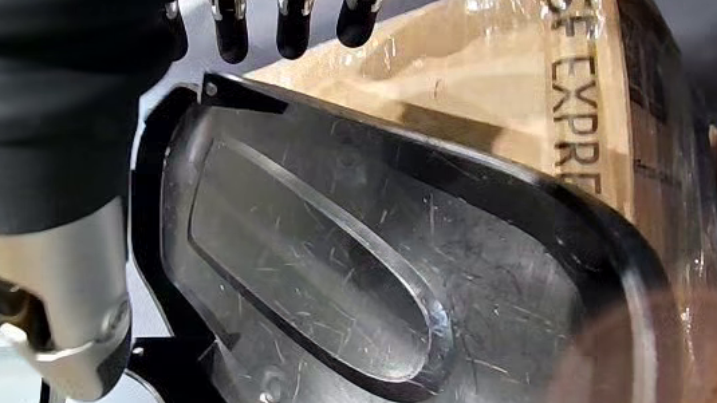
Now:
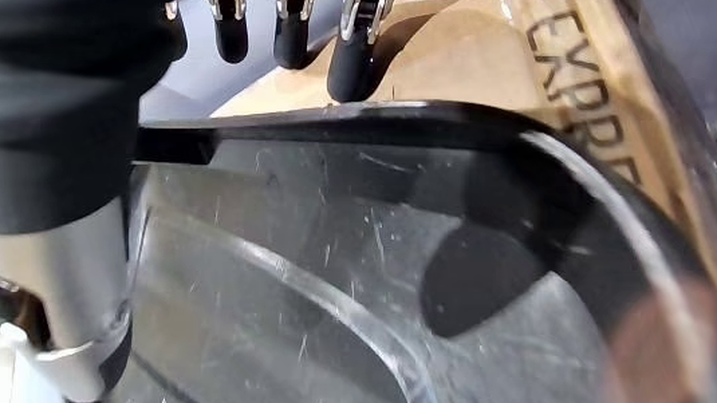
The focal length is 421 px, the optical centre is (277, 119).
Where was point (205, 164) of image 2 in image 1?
[278, 113]
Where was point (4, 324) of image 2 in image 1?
on the gripper
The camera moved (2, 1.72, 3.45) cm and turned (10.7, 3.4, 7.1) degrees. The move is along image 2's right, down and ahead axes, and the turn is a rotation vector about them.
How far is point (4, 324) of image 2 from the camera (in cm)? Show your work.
In image 1: it moves with the camera, so can't triangulate
Depth ~ 7.1 cm
